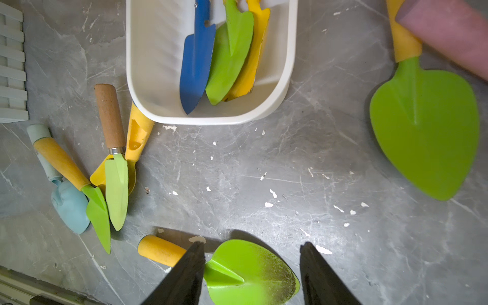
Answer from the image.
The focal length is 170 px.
how much further does the gripper need to advance to be level with the yellow handle at (x=46, y=145)
(Unit: mm)
191 mm
Shift needed to aim at the white storage box at (x=160, y=21), excluding any forward motion, in mm?
101 mm left; 126 mm up
You're looking through the wrist camera. How would you move to aim straight at the wooden handle at (x=105, y=92), in mm?
189 mm left; 54 mm up
Tell the distance of the fingers tips to the shovel at (x=422, y=107). (Unit: mm)
185 mm
How far do the fingertips need to slide left or right to match up with the yellow handle at (x=46, y=145), in mm?
330 mm left
